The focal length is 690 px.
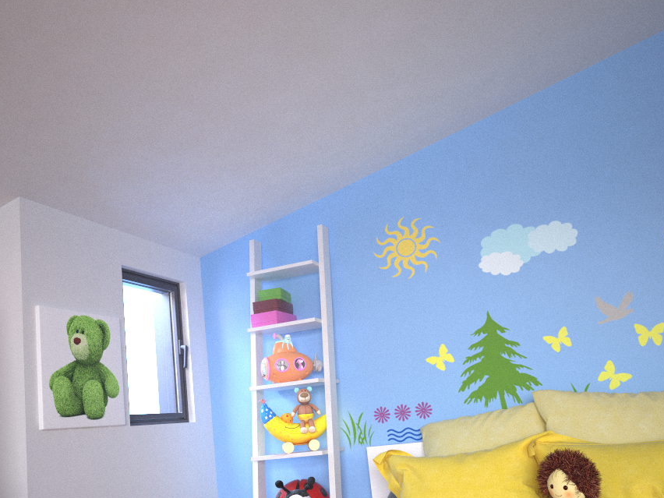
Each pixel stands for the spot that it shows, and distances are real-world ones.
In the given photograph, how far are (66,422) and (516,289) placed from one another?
1.89 metres

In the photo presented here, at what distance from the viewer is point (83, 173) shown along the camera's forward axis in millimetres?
2495

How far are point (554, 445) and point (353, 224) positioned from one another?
56.8 inches

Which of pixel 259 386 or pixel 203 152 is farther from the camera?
pixel 259 386

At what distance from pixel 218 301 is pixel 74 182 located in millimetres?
1156

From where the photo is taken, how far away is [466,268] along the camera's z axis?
307 centimetres

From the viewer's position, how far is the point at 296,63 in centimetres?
232

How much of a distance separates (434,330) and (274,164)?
101 centimetres

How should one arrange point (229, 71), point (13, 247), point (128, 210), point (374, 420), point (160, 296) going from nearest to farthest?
point (229, 71)
point (13, 247)
point (128, 210)
point (374, 420)
point (160, 296)

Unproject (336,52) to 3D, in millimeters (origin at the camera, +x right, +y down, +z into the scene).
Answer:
(13, -647, 2340)

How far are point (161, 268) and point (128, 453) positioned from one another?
892mm

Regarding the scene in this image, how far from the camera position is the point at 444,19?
7.80 ft

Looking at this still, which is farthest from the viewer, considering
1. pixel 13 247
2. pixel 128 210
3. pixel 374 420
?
pixel 374 420

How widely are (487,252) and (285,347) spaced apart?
99cm

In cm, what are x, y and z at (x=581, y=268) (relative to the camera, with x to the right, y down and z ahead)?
(104, 8, 289)

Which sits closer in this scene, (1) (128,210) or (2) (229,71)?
(2) (229,71)

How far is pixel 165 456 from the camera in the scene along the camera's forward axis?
9.75 ft

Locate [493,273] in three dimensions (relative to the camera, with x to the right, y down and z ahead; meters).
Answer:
(0.70, 0.11, 3.02)

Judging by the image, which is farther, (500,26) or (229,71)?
(500,26)

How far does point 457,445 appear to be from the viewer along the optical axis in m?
2.62

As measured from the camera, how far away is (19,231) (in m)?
2.46

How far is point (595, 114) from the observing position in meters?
3.00

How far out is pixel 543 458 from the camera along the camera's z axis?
224cm
